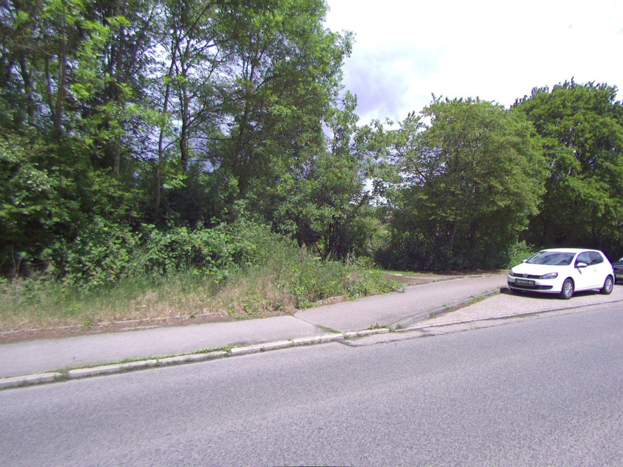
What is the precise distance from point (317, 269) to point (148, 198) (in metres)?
4.77

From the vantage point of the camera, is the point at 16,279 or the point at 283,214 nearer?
the point at 16,279

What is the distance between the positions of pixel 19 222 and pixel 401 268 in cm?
2037

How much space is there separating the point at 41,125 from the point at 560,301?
45.2 ft

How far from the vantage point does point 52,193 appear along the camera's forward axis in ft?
26.1

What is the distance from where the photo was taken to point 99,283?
7.61 metres

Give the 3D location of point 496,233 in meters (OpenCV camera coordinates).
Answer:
(15.78, -0.02, 32.59)

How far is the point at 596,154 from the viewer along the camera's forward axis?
30065 mm

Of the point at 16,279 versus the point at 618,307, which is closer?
the point at 16,279

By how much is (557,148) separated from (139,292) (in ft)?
110

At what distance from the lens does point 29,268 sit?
789 centimetres

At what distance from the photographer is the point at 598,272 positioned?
12.7 metres

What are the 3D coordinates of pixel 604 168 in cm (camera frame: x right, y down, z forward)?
(2356, -504, 3072)

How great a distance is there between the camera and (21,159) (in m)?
7.38

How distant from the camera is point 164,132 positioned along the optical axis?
8347mm

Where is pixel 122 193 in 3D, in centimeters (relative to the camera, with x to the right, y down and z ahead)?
(-446, -91, 908)

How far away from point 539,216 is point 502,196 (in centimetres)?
1495

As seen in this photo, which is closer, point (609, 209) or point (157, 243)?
point (157, 243)

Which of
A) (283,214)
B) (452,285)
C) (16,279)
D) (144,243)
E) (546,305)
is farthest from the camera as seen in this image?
(283,214)

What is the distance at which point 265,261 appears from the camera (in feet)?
31.2

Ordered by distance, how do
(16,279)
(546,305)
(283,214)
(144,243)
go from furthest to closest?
1. (283,214)
2. (546,305)
3. (144,243)
4. (16,279)

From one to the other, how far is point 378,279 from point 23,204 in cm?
890

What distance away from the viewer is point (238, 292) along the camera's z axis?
8.60 m
